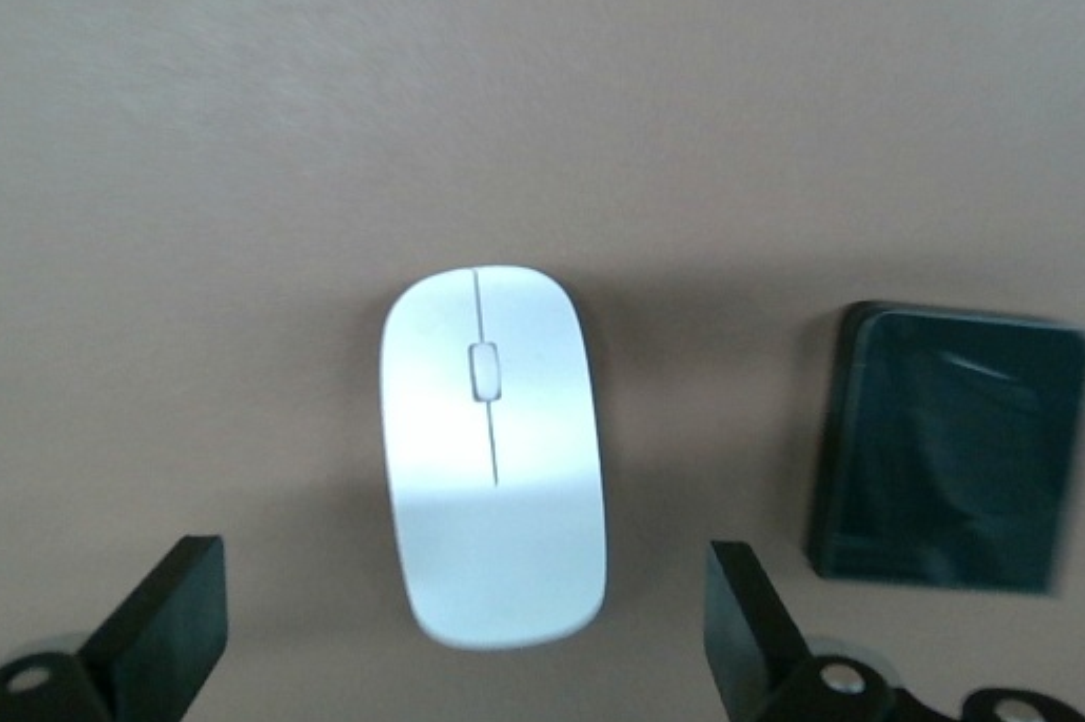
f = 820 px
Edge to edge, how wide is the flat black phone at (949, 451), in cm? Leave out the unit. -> 6.6
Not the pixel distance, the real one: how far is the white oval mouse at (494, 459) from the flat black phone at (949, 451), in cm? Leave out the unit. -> 12.1
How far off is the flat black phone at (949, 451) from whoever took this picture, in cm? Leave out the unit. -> 21.5
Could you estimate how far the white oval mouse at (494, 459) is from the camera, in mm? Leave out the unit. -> 207
